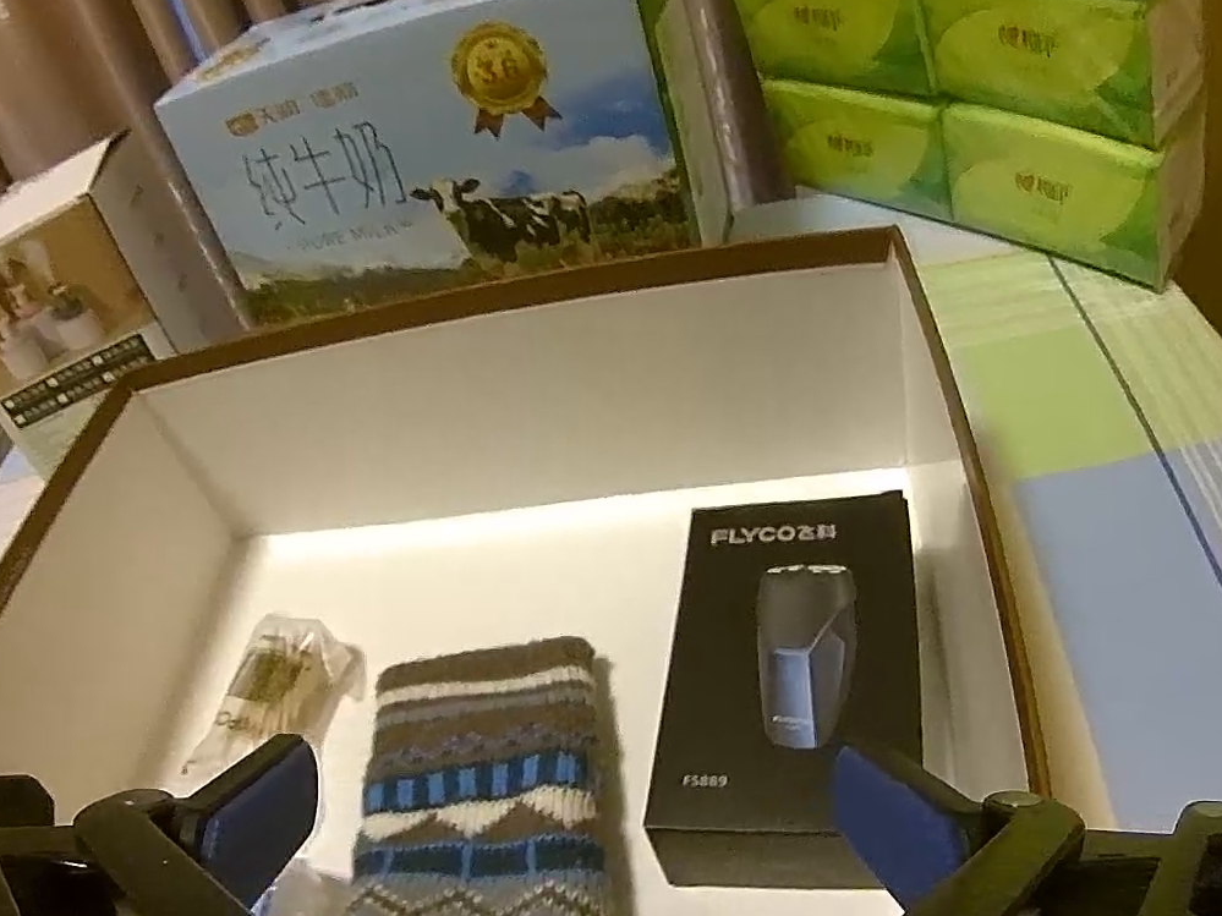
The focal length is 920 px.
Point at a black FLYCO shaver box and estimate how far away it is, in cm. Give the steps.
Position in the image: (793, 663)
Endpoints: (666, 689), (919, 689)
Span in pixels = 919 − 666 = 253 px
Real span ≈ 7.8 cm
Distance = focal length × real span / span in pixels = 920 × 7.8 / 253 = 28.4 cm
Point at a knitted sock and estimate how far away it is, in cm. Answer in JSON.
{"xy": [480, 845], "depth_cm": 28.0}
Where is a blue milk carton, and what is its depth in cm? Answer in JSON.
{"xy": [500, 116], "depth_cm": 40.7}
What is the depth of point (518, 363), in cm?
35.7
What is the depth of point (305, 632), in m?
0.366
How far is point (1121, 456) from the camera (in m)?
0.343
